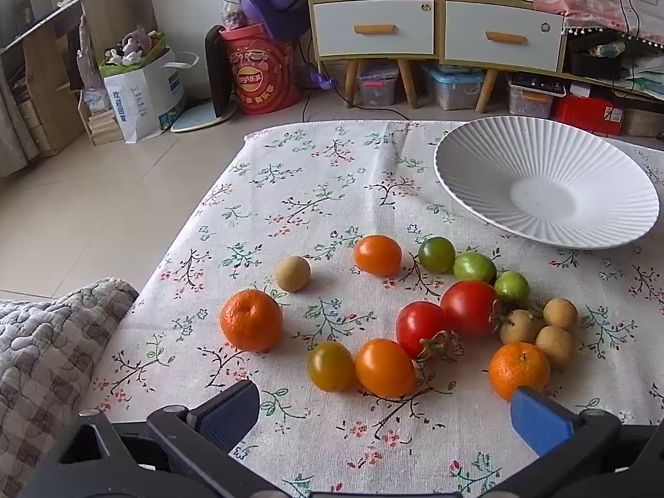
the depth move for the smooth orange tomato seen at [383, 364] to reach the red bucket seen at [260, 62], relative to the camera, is farther
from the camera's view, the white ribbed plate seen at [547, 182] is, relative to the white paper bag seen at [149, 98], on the right.
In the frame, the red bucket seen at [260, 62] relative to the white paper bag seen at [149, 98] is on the right.
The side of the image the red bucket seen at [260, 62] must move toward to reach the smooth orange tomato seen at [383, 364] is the right.
